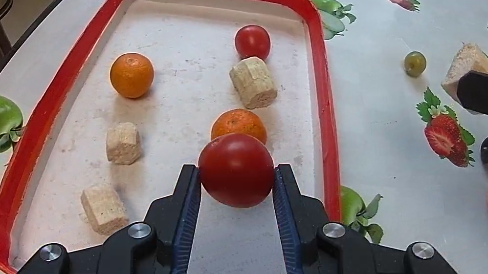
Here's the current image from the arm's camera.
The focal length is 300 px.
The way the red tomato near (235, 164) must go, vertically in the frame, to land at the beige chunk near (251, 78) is up.
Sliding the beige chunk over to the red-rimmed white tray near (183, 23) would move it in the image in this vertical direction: up.
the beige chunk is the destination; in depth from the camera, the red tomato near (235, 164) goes farther
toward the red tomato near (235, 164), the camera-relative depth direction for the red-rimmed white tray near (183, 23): closer
